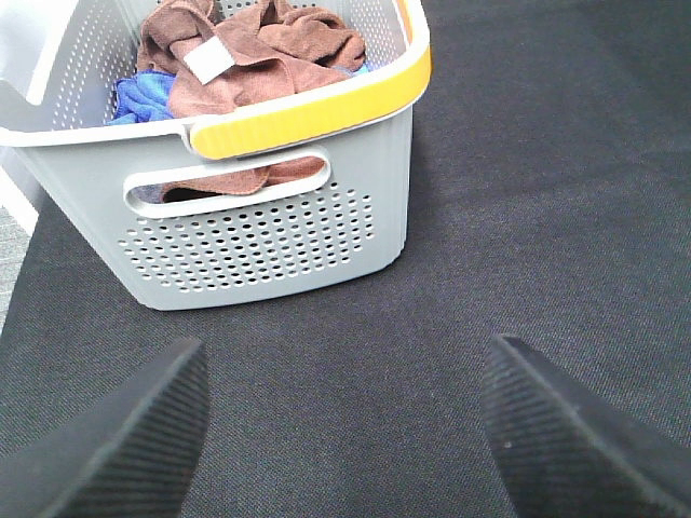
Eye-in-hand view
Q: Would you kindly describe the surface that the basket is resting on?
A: It is resting on a flat surface covered in black, woven-looking fabric.
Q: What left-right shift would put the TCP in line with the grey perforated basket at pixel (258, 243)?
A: 5.6 cm left
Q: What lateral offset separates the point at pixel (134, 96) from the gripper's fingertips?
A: 18.5 cm left
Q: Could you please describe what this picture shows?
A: A light grey perforated basket with a yellow handle holds brown and blue cloths on a black surface, with two blurry dark gripper fingers in the foreground.
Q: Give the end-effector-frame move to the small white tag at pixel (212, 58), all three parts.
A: 10.4 cm left; 5.2 cm up; 37.0 cm forward
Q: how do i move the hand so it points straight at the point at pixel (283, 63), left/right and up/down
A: 4.5 cm left; 4.8 cm up
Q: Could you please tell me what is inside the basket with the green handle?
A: The handle is actually yellow; cloths are inside.
